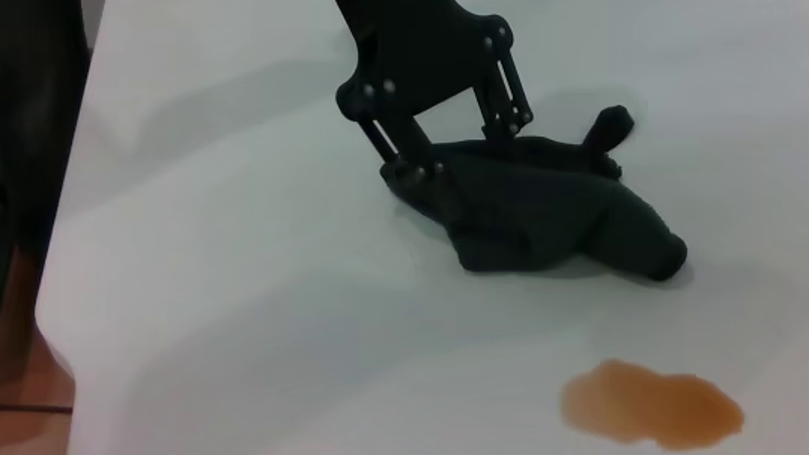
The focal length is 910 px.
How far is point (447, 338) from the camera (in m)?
0.377
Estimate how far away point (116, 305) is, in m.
0.412
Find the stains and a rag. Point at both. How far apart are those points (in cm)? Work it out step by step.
Stains: pixel (651, 407), depth ~ 33.8 cm
Rag: pixel (554, 219), depth ~ 38.3 cm
Gap in the image plane ~ 7.5 cm
Depth gap = 38.3 - 33.8 = 4.5 cm
Distance = sqrt(gap in the image plane**2 + depth gap**2) = sqrt(7.5**2 + 4.5**2) = 8.7 cm
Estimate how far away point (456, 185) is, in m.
0.405
